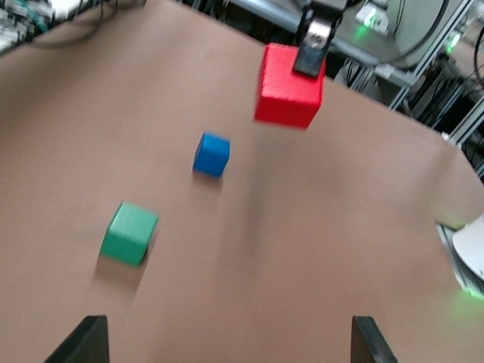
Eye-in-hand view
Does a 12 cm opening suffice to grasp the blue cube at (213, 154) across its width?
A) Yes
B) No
A
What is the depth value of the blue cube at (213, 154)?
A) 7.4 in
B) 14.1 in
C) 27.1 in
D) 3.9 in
C
